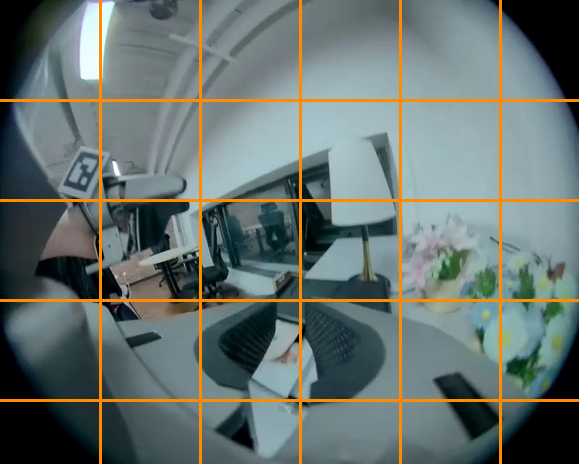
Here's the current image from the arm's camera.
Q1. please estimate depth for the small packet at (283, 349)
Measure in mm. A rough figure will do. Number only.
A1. 182

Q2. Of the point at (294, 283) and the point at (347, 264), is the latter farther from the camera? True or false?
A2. true

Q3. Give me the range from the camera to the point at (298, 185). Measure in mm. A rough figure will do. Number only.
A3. 1317

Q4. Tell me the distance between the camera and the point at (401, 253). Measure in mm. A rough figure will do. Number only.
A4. 294

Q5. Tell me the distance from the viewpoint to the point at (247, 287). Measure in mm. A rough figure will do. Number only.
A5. 1774

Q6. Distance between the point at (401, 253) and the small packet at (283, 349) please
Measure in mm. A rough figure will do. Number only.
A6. 346

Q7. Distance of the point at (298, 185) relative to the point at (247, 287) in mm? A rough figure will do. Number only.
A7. 1508

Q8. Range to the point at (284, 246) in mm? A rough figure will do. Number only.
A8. 1652

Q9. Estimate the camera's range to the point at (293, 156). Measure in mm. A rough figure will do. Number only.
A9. 968

